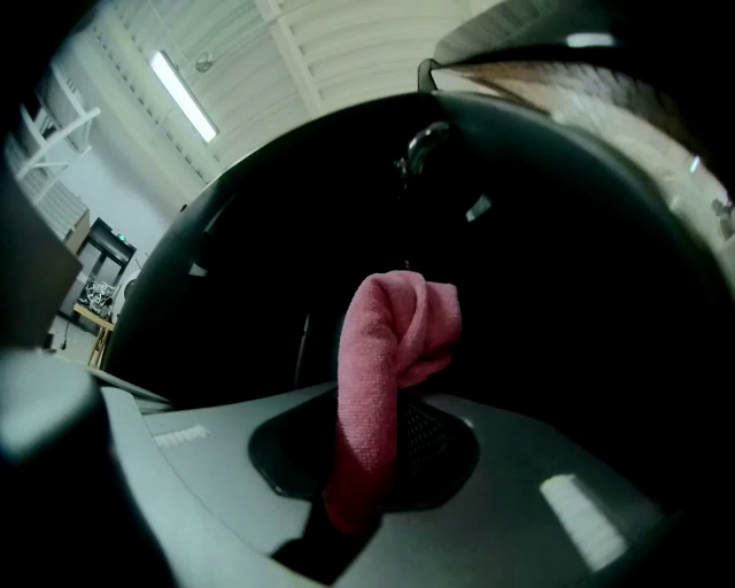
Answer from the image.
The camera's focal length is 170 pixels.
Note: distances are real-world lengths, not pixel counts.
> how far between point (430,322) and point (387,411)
Roughly 5.1 cm.
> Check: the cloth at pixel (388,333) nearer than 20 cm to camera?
yes
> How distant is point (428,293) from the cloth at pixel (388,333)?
Looks like 3.6 cm.
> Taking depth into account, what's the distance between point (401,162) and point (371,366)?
It comes to 16.9 cm.
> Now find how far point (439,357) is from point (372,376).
I'd say 4.6 cm.
